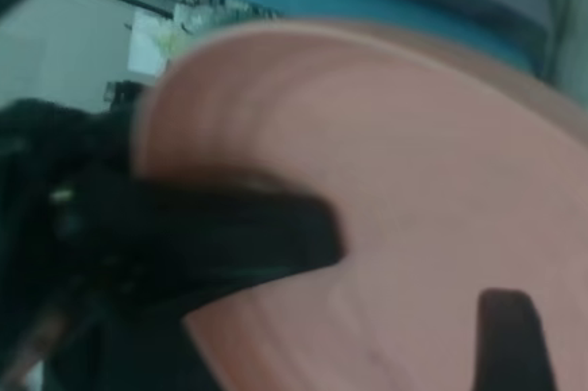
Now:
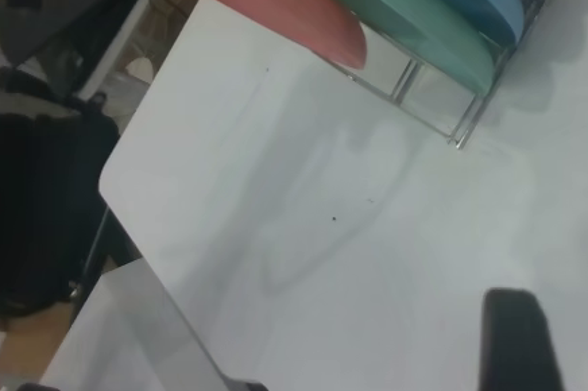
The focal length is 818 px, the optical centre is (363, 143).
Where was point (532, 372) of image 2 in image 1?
on the gripper
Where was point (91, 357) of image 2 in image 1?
out of view
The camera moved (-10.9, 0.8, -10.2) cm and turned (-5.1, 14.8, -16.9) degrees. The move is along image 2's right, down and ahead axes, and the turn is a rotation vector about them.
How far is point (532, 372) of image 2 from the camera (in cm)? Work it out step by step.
Match in image 1: it moves with the camera, so can't triangulate
Estimated depth ≈ 9.9 cm
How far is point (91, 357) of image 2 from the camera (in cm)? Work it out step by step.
Match in image 1: out of view, so can't triangulate
Estimated depth ≈ 151.6 cm
